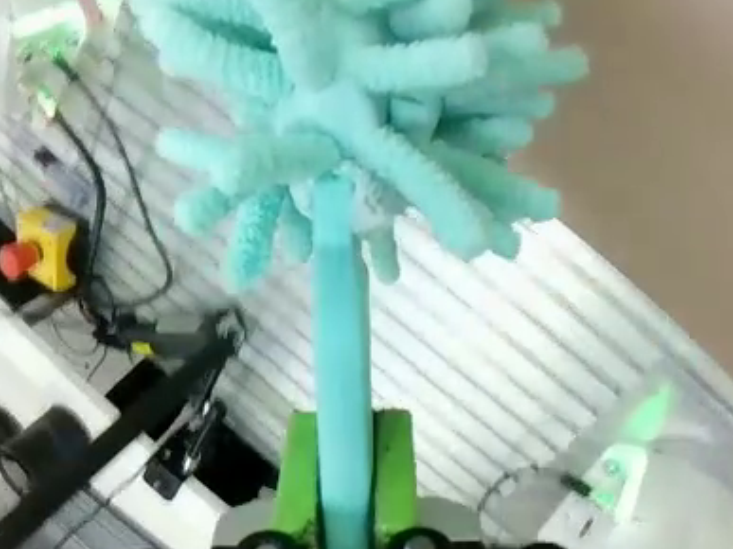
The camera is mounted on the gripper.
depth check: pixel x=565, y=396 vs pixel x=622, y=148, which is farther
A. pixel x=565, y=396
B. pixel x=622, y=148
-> A
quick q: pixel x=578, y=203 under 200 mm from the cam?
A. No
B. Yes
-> A
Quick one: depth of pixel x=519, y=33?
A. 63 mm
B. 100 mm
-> B
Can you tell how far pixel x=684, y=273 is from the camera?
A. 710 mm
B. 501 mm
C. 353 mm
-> C
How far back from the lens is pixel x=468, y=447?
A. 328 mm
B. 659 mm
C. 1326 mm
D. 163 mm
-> B
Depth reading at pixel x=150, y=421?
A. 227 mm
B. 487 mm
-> B
